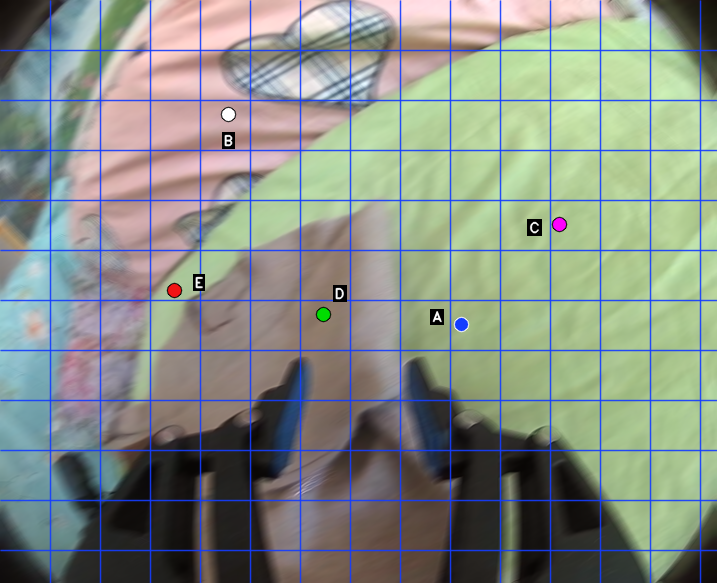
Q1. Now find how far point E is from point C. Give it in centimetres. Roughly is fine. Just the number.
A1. 58

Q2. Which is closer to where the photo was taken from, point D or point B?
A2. point D

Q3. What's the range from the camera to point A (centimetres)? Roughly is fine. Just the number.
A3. 16

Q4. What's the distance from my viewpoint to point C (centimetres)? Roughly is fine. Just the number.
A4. 14

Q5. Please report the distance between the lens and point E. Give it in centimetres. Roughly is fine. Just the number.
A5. 45

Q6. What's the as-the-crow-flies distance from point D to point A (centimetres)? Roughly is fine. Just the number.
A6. 10

